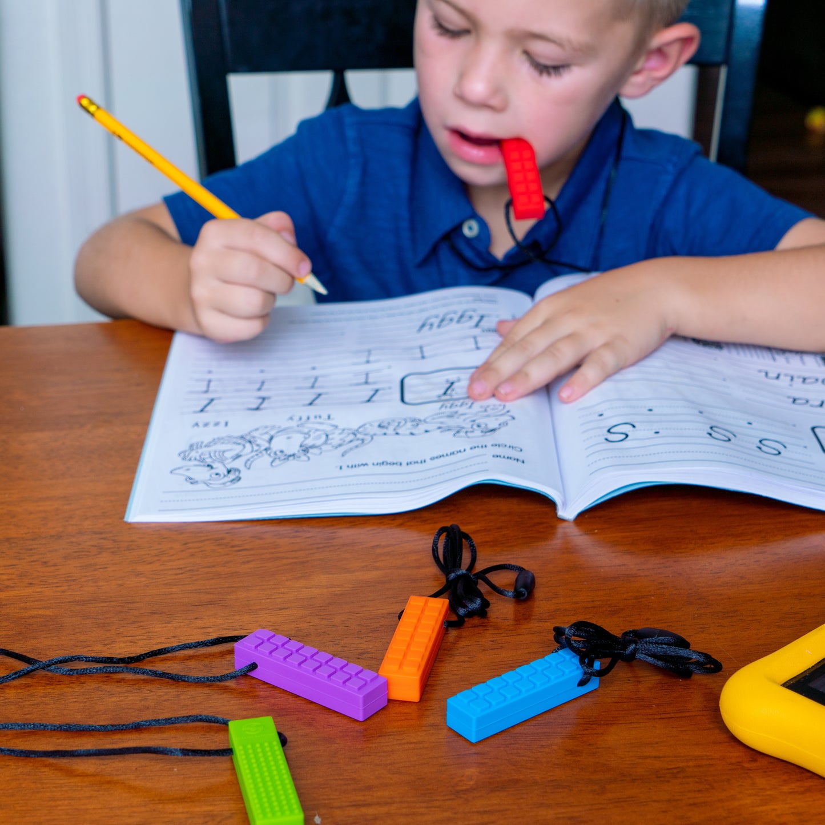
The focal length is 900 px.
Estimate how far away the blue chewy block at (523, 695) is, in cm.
34.2
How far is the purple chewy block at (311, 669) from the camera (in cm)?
35.3
